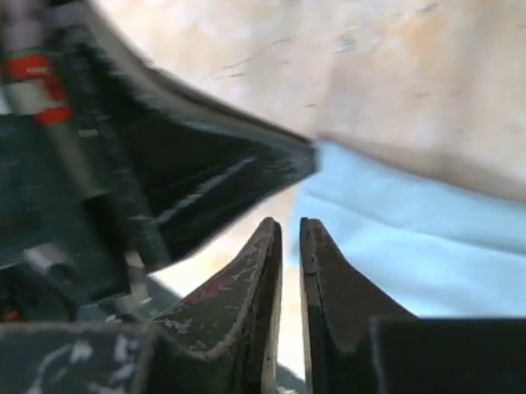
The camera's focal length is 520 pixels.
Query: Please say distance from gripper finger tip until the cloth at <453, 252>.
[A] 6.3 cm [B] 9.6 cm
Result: B
